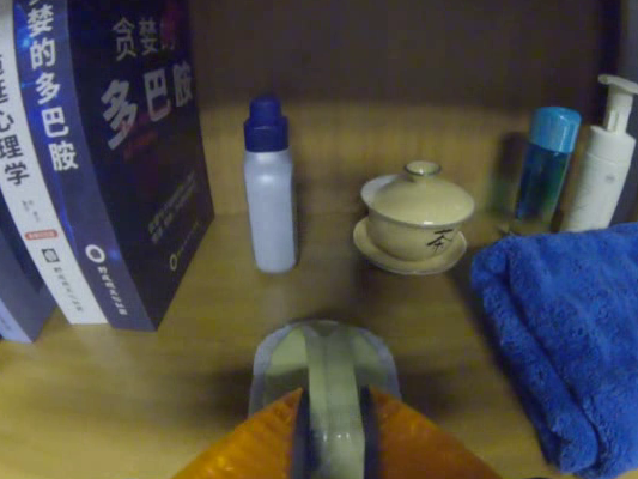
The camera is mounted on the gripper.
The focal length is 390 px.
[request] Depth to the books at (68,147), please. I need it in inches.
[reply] 6.3 inches
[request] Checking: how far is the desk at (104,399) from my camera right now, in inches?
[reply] 7.3 inches
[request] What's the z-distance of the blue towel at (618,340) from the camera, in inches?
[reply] 5.8 inches
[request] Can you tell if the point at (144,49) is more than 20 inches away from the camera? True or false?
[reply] false
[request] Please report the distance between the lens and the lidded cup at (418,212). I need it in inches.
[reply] 9.7 inches
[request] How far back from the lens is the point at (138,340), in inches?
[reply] 9.0 inches
